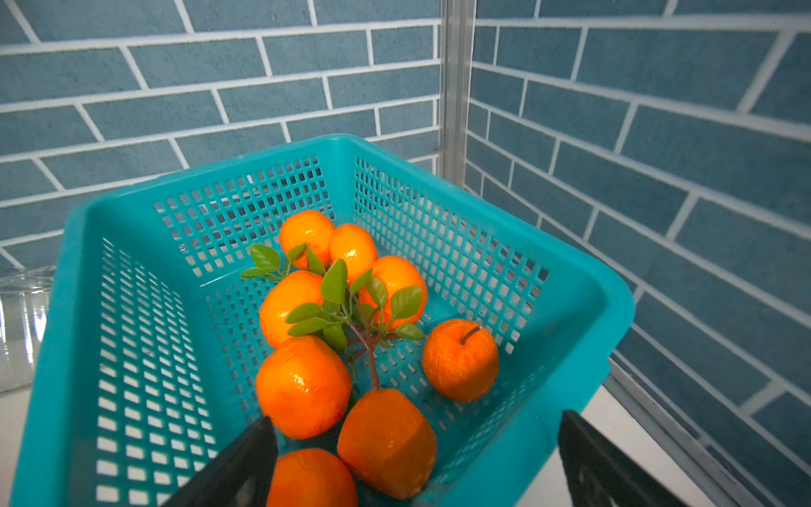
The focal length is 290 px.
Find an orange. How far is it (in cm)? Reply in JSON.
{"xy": [387, 440], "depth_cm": 15.6}
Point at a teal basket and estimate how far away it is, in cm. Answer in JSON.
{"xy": [156, 349], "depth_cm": 20.0}
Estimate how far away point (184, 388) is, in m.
0.198
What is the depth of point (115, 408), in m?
0.143
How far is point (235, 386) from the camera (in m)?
0.231
